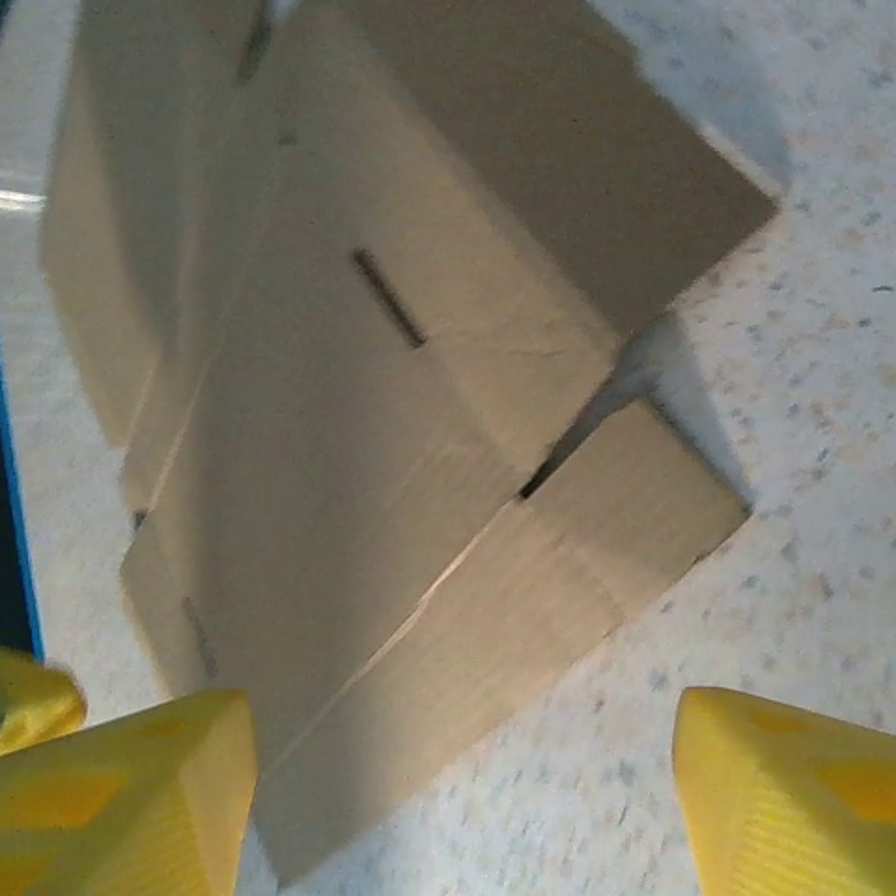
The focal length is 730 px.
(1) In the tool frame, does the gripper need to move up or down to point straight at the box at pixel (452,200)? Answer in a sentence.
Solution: For pointing at the box at pixel (452,200), the required vertical shift in the gripper frame is up.
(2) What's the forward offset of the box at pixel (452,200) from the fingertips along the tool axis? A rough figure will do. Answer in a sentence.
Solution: The approach-axis offset between the TCP and the box at pixel (452,200) is 14cm.
